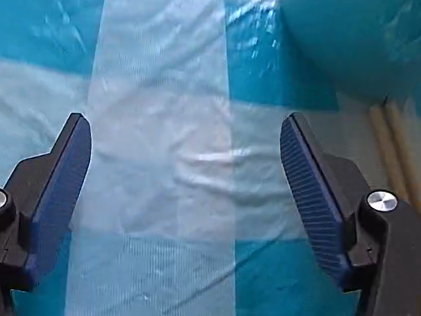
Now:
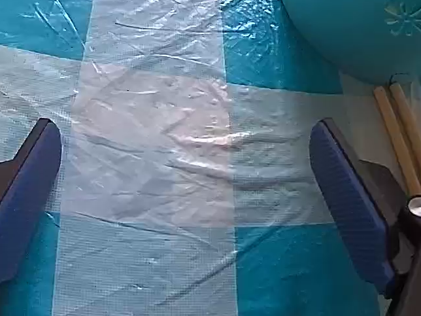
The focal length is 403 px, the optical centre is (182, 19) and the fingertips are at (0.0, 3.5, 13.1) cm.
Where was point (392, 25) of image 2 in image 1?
[390, 50]
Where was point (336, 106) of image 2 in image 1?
[332, 123]
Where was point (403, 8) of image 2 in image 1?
[402, 36]
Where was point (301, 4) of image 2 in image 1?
[302, 23]
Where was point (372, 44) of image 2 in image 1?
[369, 66]
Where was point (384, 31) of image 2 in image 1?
[382, 56]
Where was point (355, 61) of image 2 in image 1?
[352, 79]
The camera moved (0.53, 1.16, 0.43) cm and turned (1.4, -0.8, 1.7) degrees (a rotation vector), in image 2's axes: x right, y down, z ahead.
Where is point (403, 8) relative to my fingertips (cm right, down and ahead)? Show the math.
Match in image 1: (402, 36)
Lens distortion: noticeable, but triangulation still works here
Corrected for the turn = (402, 36) rotated by (-1.4, 0.8, -1.7) degrees = (410, 39)
Parallax in y = 39 - 8 = 31 px
Pixels from centre = 39 - 19 = 20 px
Depth = (focal length * move down - pixels from centre * move ahead) / parallax = (403 * 1.16 - 20 * 0.43) / 31 = (467.48 - 8.6) / 31 = 458.88 / 31 = 14.8 cm
Right of the camera: about 9.1 cm
Down from the camera: about -0.4 cm
From the fingertips = (right, down, depth) - fingertips = (9.1, -0.4, 14.8) - (0.0, 3.5, 13.1) = (9.1, -3.9, 1.7) cm
Is that point where the fingertips would close? no
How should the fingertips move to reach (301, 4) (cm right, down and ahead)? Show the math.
Match in image 1: (302, 23)
Lens distortion: small
Corrected for the turn = (302, 23) rotated by (-1.4, 0.8, -1.7) degrees = (308, 29)
Parallax in y = 29 - 4 = 25 px
Pixels from centre = 29 - 19 = 10 px
Depth = (focal length * move down - pixels from centre * move ahead) / parallax = (403 * 1.16 - 10 * 0.43) / 25 = (467.48 - 4.3) / 25 = 463.18 / 25 = 18.5 cm
Right of the camera: about 5.7 cm
Down from the camera: about -0.7 cm
From the fingertips = (right, down, depth) - fingertips = (5.7, -0.7, 18.5) - (0.0, 3.5, 13.1) = (5.7, -4.2, 5.4) cm
Is that point where the fingertips would close? no
